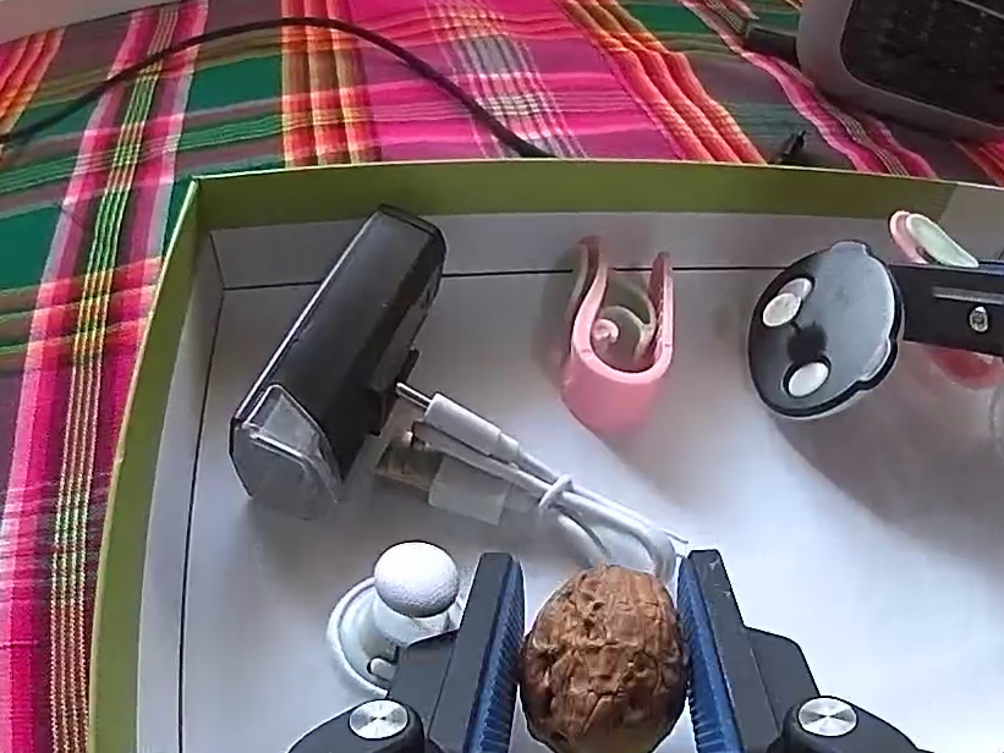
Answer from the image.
Operator: Which is horizontally closer to the left edge of the image, the pink clip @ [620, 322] or the white knob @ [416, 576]?
Robot: The white knob.
Operator: If the pink clip were pushed sideways until it fit snugly against the white knob, which way would it travel in the photo, right or left?
Robot: Left.
Operator: In a depth visualization where nearer surfaces are drawn brighter, which would appear darker, the pink clip or the white knob?
Robot: The pink clip.
Operator: Which of the white knob or the pink clip has the larger y coordinate if y increases upward in the image?
Robot: The pink clip.
Operator: If a photographer sorted just the pink clip and the white knob into near and far layers, would the pink clip go in the foreground or the background?
Robot: The background.
